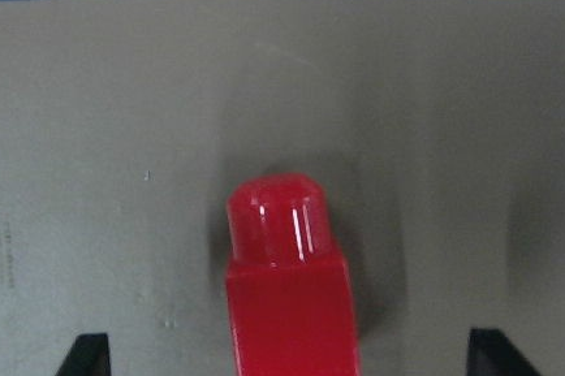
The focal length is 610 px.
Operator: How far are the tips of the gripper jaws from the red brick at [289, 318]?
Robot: 13 mm
